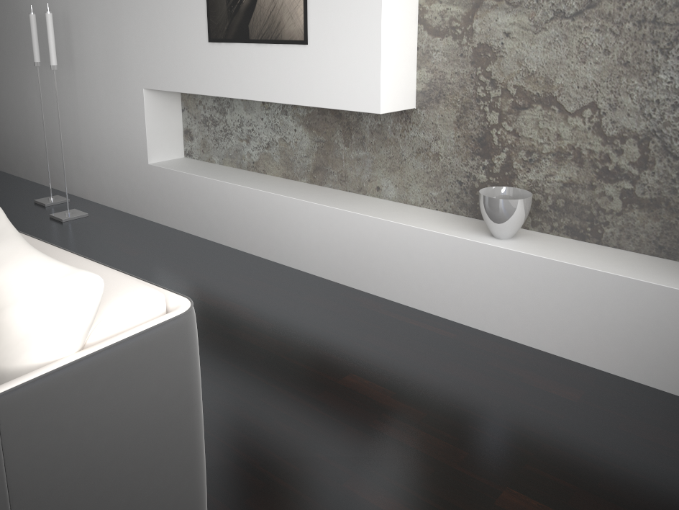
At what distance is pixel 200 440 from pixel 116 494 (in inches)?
8.6

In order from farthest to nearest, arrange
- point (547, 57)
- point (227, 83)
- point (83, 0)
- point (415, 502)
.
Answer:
point (83, 0), point (227, 83), point (547, 57), point (415, 502)

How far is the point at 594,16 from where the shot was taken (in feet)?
7.66

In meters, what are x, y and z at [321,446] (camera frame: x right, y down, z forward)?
(-0.05, 0.58, 2.03)

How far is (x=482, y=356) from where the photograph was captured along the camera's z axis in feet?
8.34

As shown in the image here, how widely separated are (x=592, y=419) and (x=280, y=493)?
3.43 ft

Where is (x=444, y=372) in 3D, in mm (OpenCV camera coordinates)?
(392, 429, 2433)

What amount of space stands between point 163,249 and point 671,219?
103 inches

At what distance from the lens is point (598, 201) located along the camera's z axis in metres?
2.54

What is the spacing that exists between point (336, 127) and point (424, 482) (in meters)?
1.96

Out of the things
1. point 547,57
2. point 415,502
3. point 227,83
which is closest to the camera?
point 415,502

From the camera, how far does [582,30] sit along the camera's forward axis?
7.80 feet

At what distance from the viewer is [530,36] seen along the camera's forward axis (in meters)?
2.51

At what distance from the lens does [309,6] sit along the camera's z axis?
286 cm

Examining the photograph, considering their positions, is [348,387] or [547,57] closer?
[348,387]

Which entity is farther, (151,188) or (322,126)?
(151,188)

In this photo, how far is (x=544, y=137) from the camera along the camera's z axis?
260cm

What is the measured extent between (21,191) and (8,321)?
4198 mm

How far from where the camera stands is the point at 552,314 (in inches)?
98.7

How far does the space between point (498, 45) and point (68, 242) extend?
107 inches

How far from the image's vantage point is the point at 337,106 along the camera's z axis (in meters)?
2.91

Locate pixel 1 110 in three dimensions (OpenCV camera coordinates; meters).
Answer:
(-2.88, -1.22, 5.30)

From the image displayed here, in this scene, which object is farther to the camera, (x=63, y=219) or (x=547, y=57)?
(x=63, y=219)
